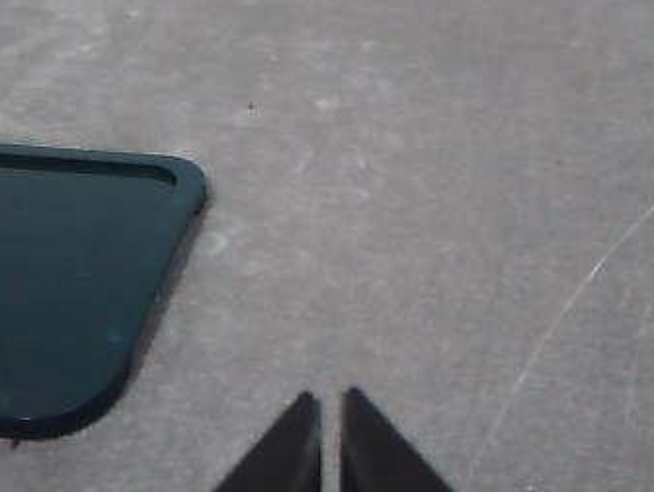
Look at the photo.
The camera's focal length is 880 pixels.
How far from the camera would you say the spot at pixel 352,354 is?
about 308 millimetres
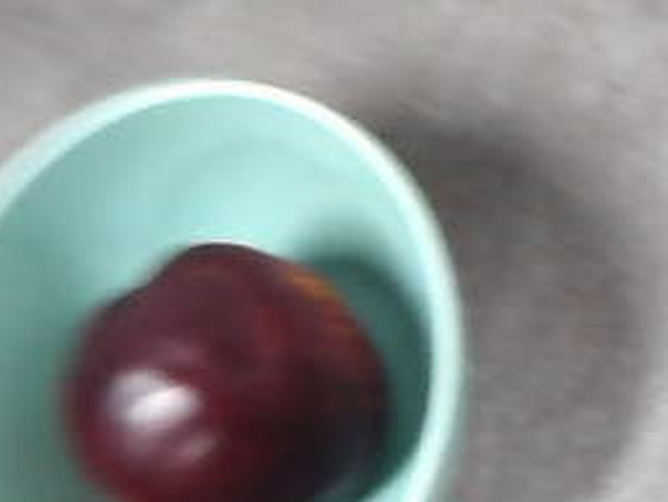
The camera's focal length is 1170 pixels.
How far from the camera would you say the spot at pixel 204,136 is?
about 251 millimetres
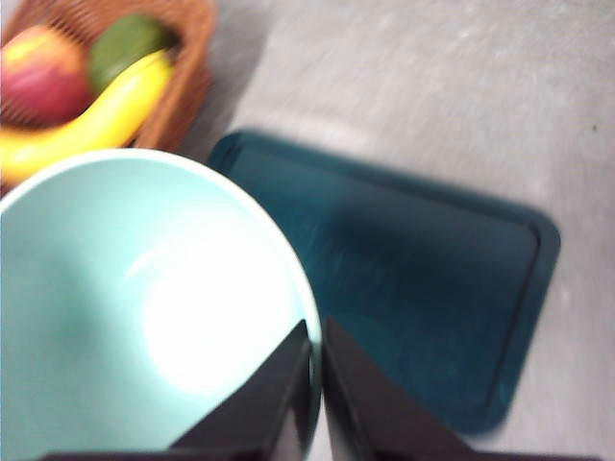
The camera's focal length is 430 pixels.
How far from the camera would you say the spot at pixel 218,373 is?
about 161 millimetres
